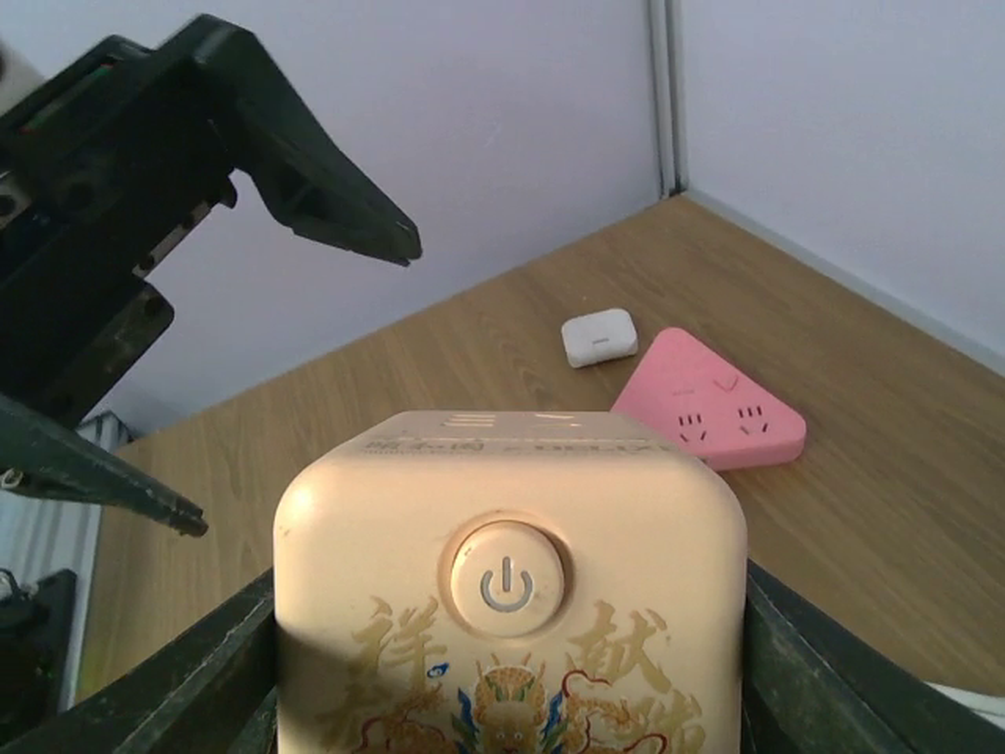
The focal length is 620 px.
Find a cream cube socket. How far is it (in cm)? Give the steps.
Pixel: (602, 336)
Edge pixels: (564, 345), (634, 329)
Apparent size = √((634 − 564)² + (345 − 329)²) = 72 px
Physical size ≈ 6.5 cm
Depth = focal length × physical size / apparent size = 620 × 6.5 / 72 = 56.0 cm
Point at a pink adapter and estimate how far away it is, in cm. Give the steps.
Pixel: (685, 391)
Edge pixels: (640, 365), (790, 459)
Apparent size = √((790 − 640)² + (459 − 365)²) = 177 px
Physical size ≈ 12.6 cm
Depth = focal length × physical size / apparent size = 620 × 12.6 / 177 = 44.1 cm
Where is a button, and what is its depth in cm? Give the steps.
Pixel: (507, 580)
Edge pixels: (507, 522), (507, 636)
Apparent size = 636 − 522 = 114 px
Physical size ≈ 1.3 cm
Depth = focal length × physical size / apparent size = 620 × 1.3 / 114 = 7.1 cm
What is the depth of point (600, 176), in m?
0.747
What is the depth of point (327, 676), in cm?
7.2
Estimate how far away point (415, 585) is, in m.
0.071
